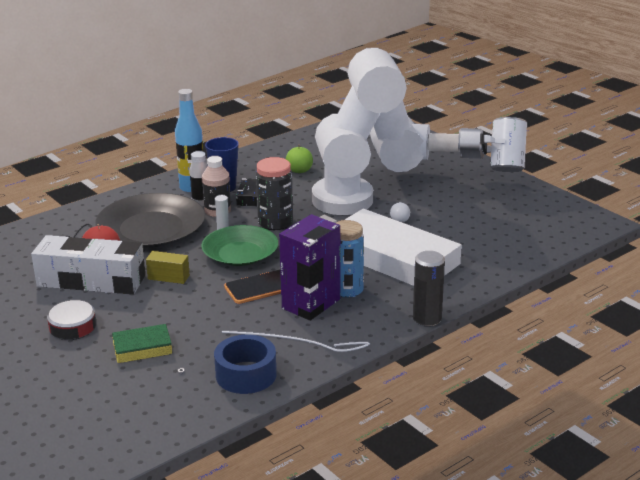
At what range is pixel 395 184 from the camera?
2435 mm

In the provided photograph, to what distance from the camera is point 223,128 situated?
4.902 meters

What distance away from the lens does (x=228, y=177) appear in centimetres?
228.8

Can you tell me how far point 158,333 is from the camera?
6.179 feet

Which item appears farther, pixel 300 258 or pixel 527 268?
pixel 527 268

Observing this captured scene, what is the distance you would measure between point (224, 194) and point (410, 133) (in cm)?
42.8

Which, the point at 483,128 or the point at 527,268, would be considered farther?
the point at 483,128

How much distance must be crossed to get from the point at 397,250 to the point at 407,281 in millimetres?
66

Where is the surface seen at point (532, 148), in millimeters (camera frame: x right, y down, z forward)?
(931, -401, 4677)

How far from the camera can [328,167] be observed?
2253 millimetres

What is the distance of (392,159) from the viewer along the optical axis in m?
2.362

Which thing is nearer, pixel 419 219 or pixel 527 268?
pixel 527 268

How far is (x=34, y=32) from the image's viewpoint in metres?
4.446

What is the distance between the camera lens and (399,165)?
2372 mm

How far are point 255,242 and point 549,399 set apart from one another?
1.338 m

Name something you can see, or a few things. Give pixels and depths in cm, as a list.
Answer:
- bottle (187, 138): 234.7 cm
- box (89, 264): 202.3 cm

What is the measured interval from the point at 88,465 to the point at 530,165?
3229mm

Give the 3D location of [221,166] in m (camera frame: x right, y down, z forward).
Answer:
(-0.210, -0.157, 2.279)
